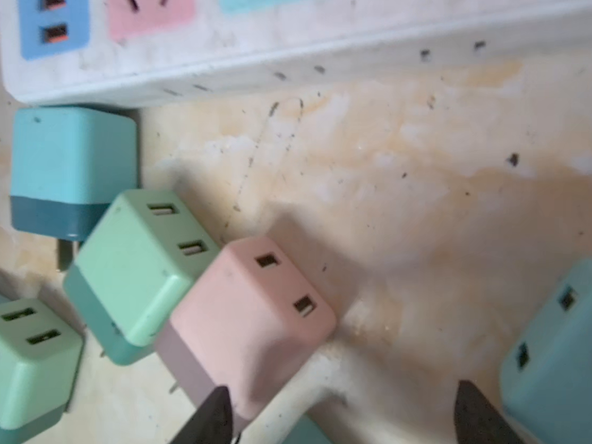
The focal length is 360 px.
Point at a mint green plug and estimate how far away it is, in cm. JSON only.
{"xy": [147, 251], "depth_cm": 11.7}
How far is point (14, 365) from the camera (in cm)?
14.6
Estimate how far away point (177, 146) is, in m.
0.14
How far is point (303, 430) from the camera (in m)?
0.12
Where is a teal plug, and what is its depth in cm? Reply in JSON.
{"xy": [73, 145], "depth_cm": 12.7}
